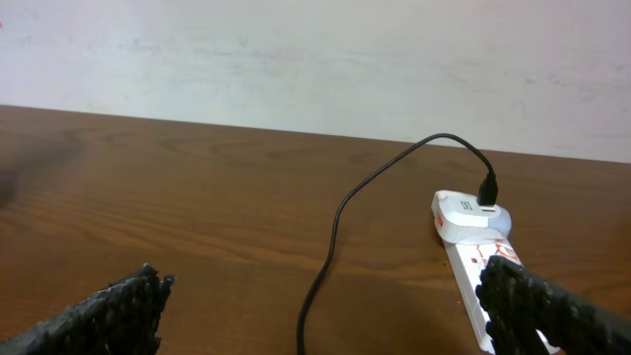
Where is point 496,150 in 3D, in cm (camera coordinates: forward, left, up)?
(59.2, -34.2, 4.8)

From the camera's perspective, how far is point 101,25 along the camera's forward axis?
0.575 m

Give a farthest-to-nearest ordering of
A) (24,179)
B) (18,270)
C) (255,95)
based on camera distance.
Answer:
(255,95) → (24,179) → (18,270)

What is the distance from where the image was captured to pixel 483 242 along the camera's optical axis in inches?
12.61

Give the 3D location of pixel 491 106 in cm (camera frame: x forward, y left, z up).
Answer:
(56.0, -31.5, 12.2)

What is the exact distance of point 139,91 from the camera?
0.629m

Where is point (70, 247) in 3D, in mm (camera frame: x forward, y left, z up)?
(337, 257, -75)

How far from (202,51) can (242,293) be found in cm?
45.2

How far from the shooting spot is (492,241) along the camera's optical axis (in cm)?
32.1

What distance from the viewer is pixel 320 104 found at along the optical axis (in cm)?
59.4

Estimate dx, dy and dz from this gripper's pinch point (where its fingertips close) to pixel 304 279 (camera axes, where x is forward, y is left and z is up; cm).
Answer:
(21.6, 0.8, -6.6)

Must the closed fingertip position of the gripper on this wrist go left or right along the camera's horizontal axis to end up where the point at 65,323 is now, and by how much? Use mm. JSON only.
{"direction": "left", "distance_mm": 51}

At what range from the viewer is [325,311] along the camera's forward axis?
281mm

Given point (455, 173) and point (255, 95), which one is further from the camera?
point (255, 95)

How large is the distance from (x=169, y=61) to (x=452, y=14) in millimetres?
496

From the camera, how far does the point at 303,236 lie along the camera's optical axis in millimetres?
365

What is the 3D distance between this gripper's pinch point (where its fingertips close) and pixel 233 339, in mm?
197

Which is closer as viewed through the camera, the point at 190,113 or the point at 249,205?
the point at 249,205

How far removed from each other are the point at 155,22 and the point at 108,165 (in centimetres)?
26.7

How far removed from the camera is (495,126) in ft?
1.890

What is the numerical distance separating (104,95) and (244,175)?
398 mm

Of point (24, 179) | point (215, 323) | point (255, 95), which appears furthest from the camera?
point (255, 95)

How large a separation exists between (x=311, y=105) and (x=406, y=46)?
19.1 cm

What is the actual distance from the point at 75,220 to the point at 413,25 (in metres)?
0.551

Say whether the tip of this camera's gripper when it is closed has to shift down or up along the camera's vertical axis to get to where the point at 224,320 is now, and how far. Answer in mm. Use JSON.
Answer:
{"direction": "down", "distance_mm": 87}

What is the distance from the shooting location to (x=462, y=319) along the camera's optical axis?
27.8 centimetres
